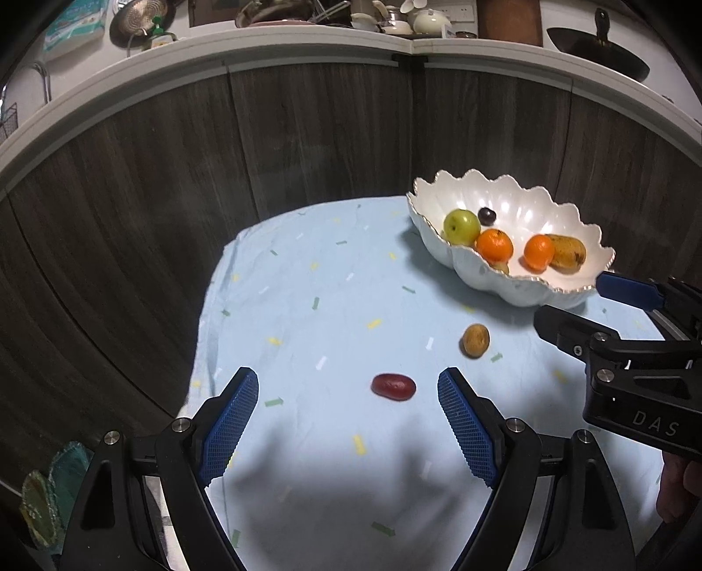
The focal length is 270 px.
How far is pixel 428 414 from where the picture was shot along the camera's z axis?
181 millimetres

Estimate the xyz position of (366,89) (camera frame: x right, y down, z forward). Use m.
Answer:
(0.039, -0.439, 0.443)

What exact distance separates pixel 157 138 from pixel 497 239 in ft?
1.56

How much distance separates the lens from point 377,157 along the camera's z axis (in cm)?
56.8

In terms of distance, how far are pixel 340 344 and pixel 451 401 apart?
0.14 metres

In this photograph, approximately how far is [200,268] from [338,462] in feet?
1.33

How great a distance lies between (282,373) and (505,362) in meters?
0.20

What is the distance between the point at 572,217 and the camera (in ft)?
0.95

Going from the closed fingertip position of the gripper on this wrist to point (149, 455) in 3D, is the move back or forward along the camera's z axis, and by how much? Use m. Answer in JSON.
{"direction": "back", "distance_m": 0.075}

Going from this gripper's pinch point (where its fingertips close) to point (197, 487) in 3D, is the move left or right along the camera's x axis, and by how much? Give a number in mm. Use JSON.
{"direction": "left", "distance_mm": 37}

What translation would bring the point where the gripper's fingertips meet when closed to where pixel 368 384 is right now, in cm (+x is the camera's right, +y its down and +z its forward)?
(1.6, 3.3, 7.3)

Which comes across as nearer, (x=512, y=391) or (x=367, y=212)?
(x=512, y=391)

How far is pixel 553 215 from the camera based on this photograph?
1.041 ft

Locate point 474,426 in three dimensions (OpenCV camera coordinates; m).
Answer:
(0.042, 0.042, 0.075)

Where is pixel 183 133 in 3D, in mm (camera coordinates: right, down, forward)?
(-243, -243, 287)

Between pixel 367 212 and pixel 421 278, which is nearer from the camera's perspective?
pixel 421 278

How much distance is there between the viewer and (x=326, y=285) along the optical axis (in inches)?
11.47

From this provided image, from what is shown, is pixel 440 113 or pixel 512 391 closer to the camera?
pixel 512 391

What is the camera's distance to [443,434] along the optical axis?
0.17 meters

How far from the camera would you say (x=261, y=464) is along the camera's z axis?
0.16 meters

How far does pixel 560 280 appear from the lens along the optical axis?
0.26m

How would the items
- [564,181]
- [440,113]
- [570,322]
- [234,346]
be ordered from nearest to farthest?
[570,322]
[234,346]
[564,181]
[440,113]

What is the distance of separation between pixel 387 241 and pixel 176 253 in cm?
34.1

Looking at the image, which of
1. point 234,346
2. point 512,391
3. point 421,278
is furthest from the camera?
point 421,278

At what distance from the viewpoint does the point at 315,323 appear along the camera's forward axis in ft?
0.83

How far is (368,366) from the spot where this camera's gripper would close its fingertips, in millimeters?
91

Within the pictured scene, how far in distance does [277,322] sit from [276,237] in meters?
0.17
